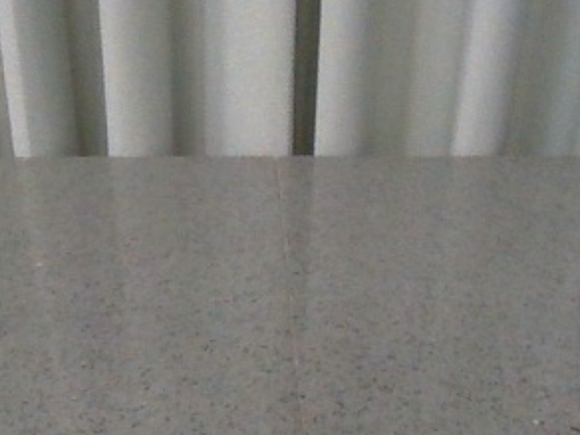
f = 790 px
<question>What distance separates the surface at <569, 145> from the camera?</question>
<answer>Depth: 72.5 centimeters.</answer>
<question>What distance separates the surface at <157, 40> from the camera?</question>
<answer>Depth: 66.1 centimeters.</answer>
<question>What distance separates the surface at <30, 84> from the camera?</question>
<answer>Depth: 65.4 centimeters.</answer>
<question>What distance separates the surface at <40, 384> from the camera?</question>
<answer>Depth: 37.3 centimeters.</answer>
<question>What distance separates the surface at <362, 231> from the camera?</question>
<answer>Depth: 54.7 centimeters.</answer>
<question>What distance separates the surface at <265, 348> from the camera?</question>
<answer>Depth: 41.3 centimeters.</answer>
<question>Say the depth of the surface at <269, 26>.</question>
<answer>Close to 65.1 centimeters.</answer>
<question>Determine the distance from the surface at <265, 348> to the surface at <269, 26>.</question>
<answer>~32.4 centimeters</answer>
